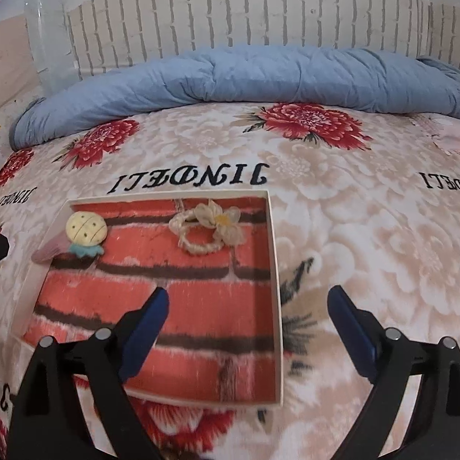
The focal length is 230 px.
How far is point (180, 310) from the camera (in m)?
0.210
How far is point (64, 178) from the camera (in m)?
0.389
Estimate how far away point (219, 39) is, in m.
0.728
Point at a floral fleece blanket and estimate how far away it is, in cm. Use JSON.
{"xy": [427, 237], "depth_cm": 24.9}
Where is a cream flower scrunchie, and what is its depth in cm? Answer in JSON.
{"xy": [210, 215], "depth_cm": 25.8}
